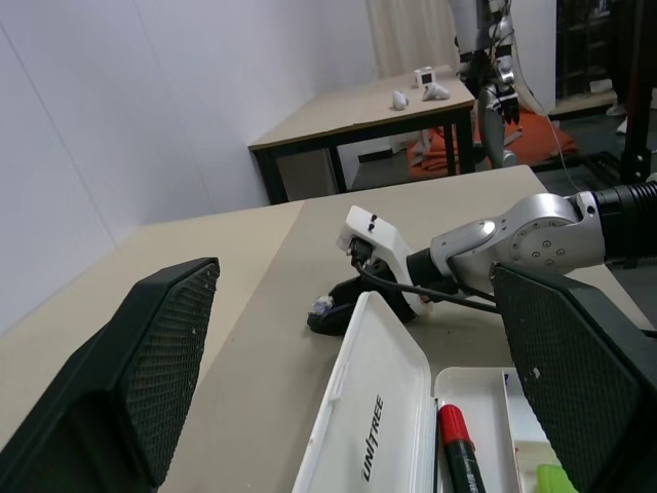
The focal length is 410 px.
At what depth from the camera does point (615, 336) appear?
0.207 feet

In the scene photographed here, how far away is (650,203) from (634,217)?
1.3cm

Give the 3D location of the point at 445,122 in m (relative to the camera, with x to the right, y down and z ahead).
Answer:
(0.311, -0.336, 1.070)

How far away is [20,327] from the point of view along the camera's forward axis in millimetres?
607

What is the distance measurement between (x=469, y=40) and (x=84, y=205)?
1201 mm

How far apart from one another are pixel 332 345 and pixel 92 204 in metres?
0.638

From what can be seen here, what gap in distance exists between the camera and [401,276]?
0.352m

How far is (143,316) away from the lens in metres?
0.068

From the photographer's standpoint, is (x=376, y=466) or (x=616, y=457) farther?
(x=376, y=466)

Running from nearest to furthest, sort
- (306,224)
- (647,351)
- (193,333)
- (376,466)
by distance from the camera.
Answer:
(647,351)
(193,333)
(376,466)
(306,224)

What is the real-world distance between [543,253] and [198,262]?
0.282 m

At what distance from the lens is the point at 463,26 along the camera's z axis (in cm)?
127.2

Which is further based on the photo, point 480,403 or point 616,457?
point 480,403

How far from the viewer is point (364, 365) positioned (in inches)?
9.49

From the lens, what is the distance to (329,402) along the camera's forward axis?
0.202 metres

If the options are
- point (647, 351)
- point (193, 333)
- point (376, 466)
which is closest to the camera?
point (647, 351)

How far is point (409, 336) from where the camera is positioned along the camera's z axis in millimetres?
292

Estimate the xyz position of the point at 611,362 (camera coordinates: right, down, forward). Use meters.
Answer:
(0.044, 0.018, 0.061)

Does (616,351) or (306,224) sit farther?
(306,224)

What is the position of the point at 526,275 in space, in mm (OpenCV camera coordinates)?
(44, 6, 89)

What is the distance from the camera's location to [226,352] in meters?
0.402

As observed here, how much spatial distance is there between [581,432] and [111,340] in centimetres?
8.0

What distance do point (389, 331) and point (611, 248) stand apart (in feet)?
0.561
